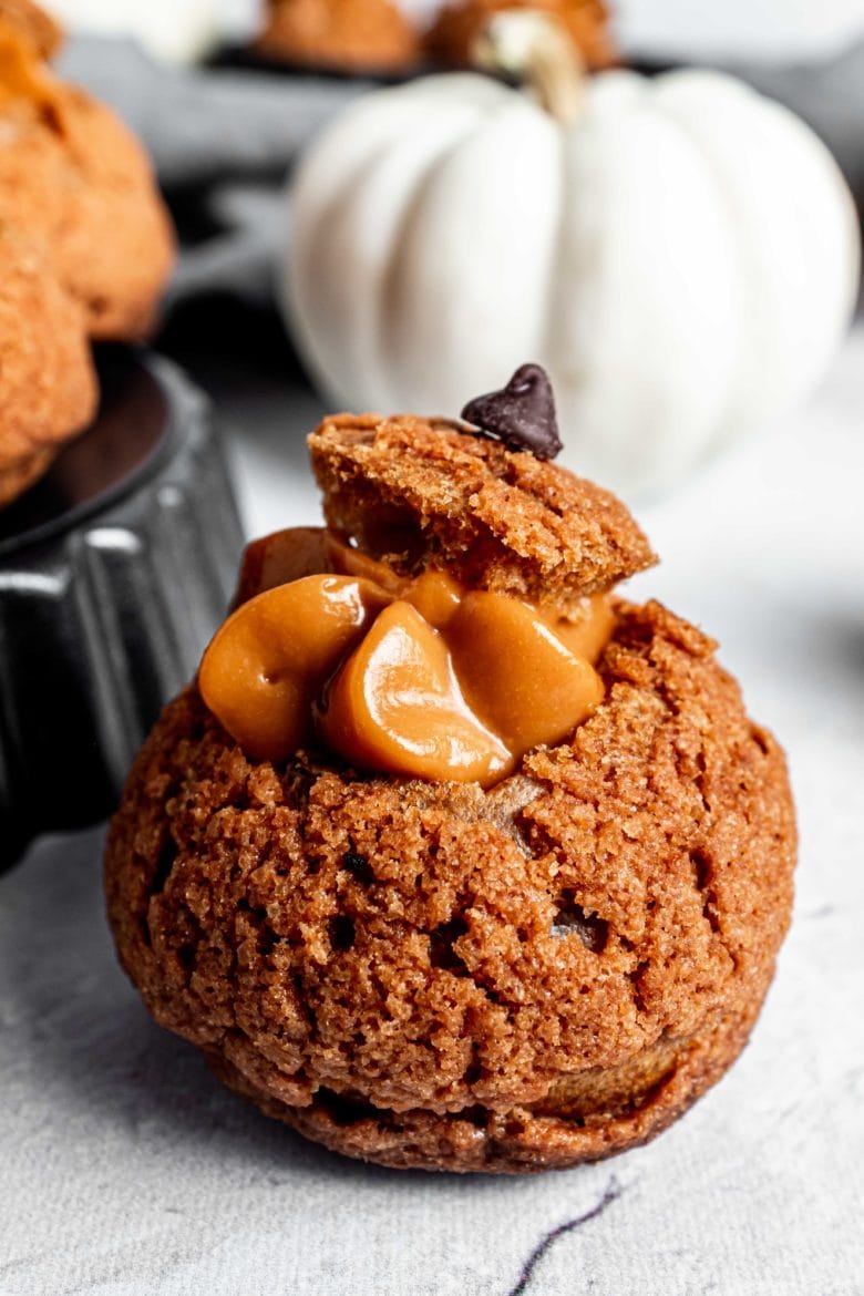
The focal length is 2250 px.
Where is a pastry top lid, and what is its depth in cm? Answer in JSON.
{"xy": [473, 508], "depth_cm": 18.9}
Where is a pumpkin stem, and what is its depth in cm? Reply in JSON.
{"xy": [535, 59], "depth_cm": 31.9}
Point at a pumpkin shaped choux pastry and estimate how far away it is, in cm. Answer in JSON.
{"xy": [455, 814], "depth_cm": 18.7}
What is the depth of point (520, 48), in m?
0.317
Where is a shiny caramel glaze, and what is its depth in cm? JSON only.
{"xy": [397, 664], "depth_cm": 18.6}
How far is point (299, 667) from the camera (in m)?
0.191
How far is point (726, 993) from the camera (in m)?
0.189
